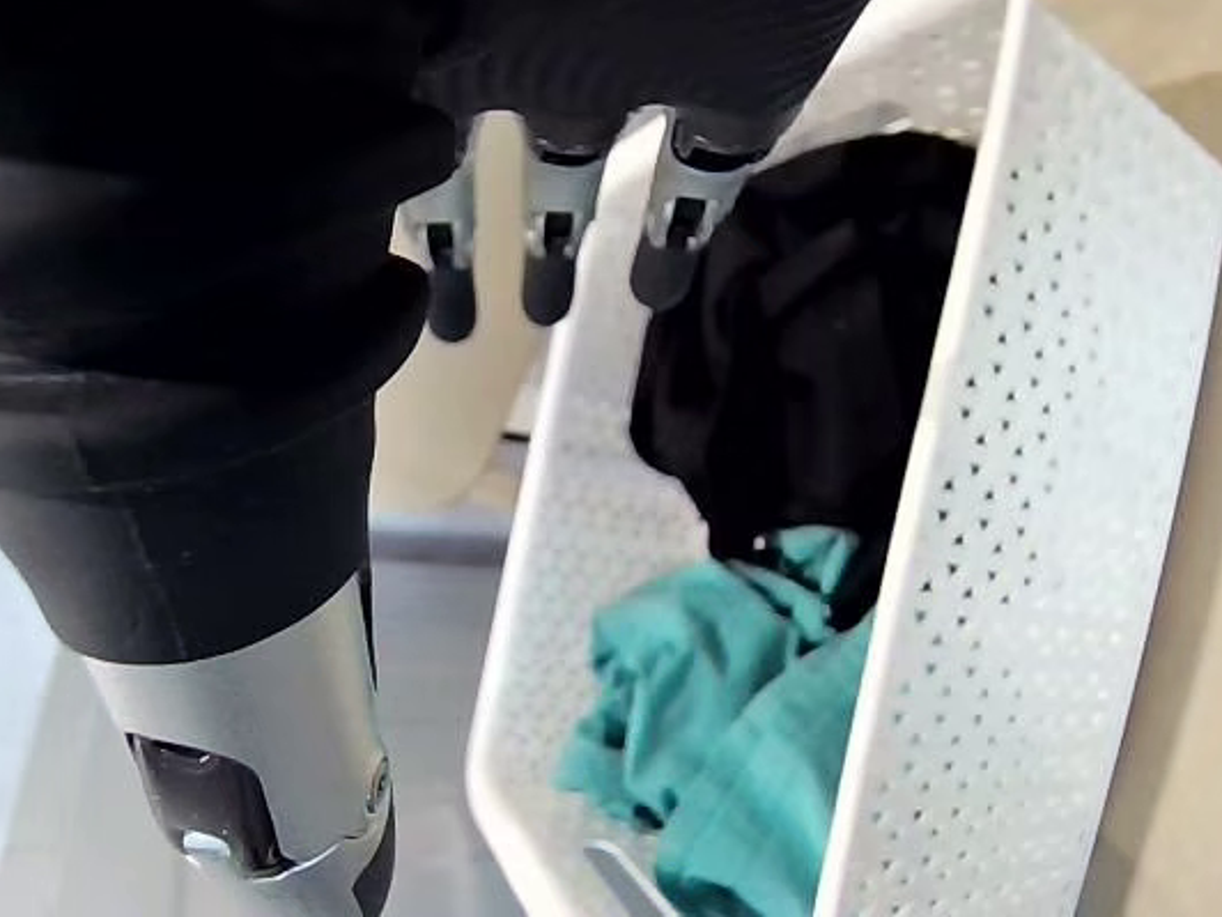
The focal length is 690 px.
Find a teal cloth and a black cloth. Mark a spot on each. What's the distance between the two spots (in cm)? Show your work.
Teal cloth: pixel (713, 743), depth ≈ 26.8 cm
Black cloth: pixel (779, 389), depth ≈ 28.5 cm
Gap across the image ≈ 14.0 cm
Depth gap = 28.5 - 26.8 = 1.7 cm
Distance = sqrt(gap across the image^2 + depth gap^2) = sqrt(14.0^2 + 1.7^2) = 14.1 cm
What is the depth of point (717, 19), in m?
0.062
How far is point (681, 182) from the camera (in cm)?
12.9
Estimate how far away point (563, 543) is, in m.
0.360
